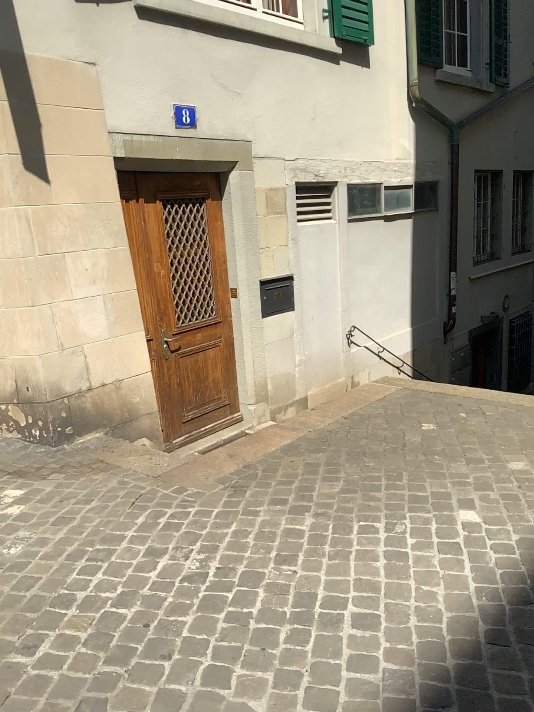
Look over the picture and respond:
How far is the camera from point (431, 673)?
70.0 inches

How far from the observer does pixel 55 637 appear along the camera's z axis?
6.51ft

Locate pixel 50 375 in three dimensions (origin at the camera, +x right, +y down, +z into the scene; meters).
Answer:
(-1.40, 0.14, 3.80)

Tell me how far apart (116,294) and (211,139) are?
1555 millimetres

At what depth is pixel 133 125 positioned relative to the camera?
13.9ft

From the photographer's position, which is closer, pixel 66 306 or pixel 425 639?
pixel 425 639

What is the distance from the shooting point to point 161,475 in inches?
129

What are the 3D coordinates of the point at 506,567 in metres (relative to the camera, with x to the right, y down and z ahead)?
(0.90, 0.81, 2.25)

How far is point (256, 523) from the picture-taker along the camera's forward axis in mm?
2658

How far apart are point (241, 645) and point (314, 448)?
1751mm

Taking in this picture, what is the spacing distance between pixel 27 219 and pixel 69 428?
4.41ft

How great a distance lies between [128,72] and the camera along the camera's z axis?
4.15m

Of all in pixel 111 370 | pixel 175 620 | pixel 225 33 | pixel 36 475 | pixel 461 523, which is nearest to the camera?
pixel 175 620

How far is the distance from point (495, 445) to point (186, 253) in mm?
2833

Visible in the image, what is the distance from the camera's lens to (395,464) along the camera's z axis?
324cm

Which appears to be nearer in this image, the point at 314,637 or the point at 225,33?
the point at 314,637

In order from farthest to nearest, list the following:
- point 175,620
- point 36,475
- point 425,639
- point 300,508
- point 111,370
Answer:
1. point 111,370
2. point 36,475
3. point 300,508
4. point 175,620
5. point 425,639

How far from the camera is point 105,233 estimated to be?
4.05 m

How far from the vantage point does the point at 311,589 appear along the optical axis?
217 centimetres

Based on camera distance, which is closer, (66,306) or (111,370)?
(66,306)

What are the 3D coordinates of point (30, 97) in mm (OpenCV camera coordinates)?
(-1394, -1506, 3486)

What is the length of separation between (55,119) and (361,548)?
316 centimetres

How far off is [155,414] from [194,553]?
204 centimetres
